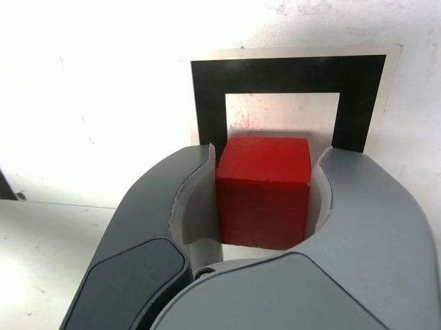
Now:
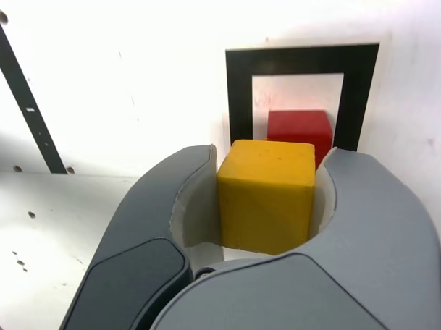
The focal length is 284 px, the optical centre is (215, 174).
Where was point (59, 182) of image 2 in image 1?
[9, 208]
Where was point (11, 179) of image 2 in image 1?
out of view
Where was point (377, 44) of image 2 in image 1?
[383, 55]
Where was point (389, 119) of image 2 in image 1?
[396, 148]
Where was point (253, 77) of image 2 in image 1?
[227, 95]
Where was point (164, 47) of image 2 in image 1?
[115, 56]
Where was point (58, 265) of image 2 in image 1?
[20, 295]
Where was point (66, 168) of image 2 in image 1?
[16, 193]
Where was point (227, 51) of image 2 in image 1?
[193, 62]
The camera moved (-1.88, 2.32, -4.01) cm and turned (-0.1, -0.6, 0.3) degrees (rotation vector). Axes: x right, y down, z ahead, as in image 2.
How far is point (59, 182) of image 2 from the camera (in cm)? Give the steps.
Same point in image 1: (9, 208)
Lens distortion: small
With the camera's turn undone = (9, 208) rotated by (0.1, 0.6, -0.3) degrees = (14, 208)
Shift in x = 14 − 59 = -45 px
Pixels from centre = 14 − 215 = -201 px
Depth = (focal length × move right − pixels from centre × move ahead) / shift = (284 × (-1.88) − (-201) × (-4.01)) / (-45) = (-533.92 − 806.01) / (-45) = -1339.93 / (-45) = 29.8 cm
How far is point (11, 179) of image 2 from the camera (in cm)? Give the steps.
Same point in image 1: out of view, so can't triangulate
Estimated depth ≈ 30.6 cm
